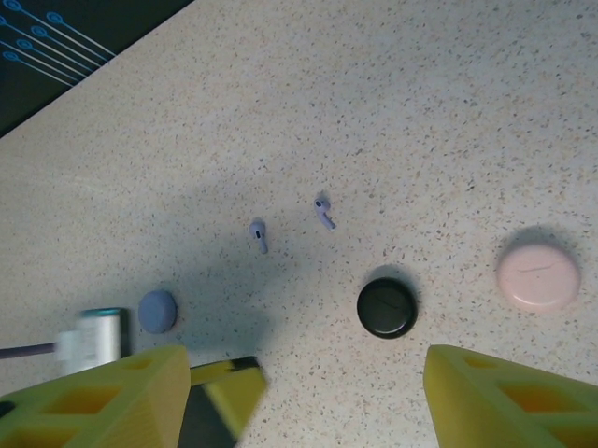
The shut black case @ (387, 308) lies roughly 21.0 cm from the fingertips.
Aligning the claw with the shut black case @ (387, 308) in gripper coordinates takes 6.7 cm to the right and 11.3 cm down.
